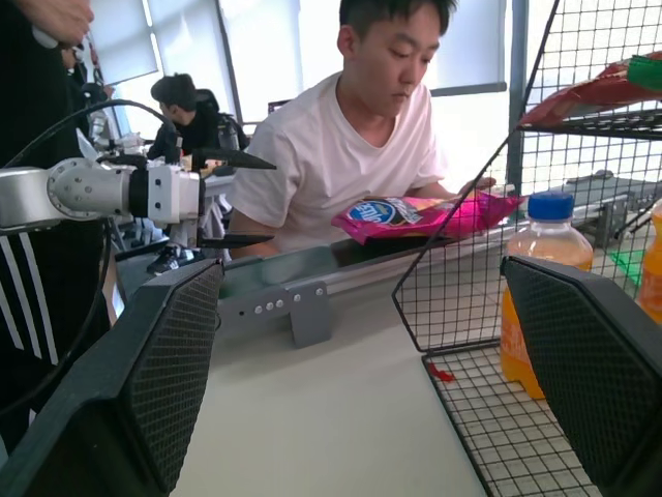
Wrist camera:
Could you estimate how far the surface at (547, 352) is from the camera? 8.2cm or so.
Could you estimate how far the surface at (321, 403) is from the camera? 34.5cm or so.
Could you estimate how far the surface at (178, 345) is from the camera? 7.1cm or so.
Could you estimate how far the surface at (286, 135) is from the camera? 75.0cm or so.
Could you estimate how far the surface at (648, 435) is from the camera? 6.0cm or so.
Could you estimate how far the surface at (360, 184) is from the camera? 83.2cm or so.
